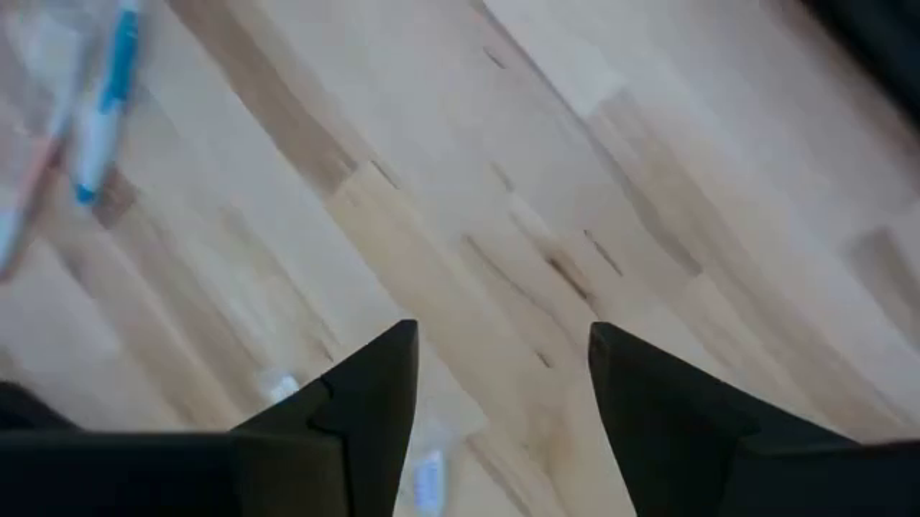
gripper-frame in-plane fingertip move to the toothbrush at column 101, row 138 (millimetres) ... 228 to the left and 26 up
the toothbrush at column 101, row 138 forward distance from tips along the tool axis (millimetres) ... 190
